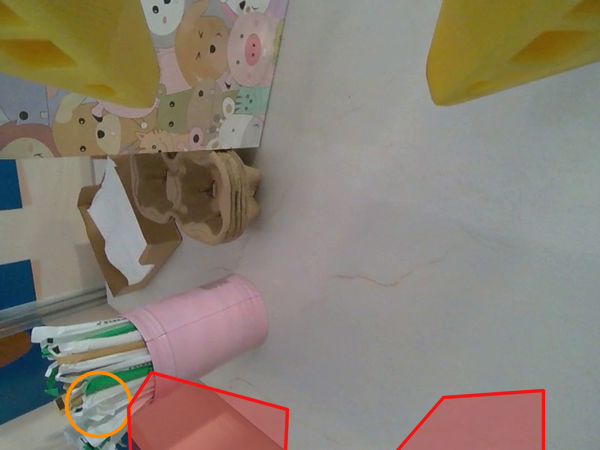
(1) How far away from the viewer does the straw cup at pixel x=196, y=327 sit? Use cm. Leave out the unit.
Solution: 40.5
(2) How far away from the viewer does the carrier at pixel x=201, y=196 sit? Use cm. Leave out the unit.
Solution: 43.7
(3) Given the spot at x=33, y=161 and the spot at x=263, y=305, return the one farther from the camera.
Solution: spot at x=33, y=161
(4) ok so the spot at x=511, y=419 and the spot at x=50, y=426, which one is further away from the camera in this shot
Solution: spot at x=50, y=426
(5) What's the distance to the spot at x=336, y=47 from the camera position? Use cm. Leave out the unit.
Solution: 34.1
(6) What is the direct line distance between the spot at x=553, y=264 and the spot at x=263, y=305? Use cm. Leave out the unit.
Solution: 32.2
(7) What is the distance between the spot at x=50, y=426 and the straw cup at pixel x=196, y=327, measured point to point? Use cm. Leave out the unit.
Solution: 34.4
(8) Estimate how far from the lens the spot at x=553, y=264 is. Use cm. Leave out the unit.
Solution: 25.6
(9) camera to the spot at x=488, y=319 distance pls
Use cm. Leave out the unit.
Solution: 29.2
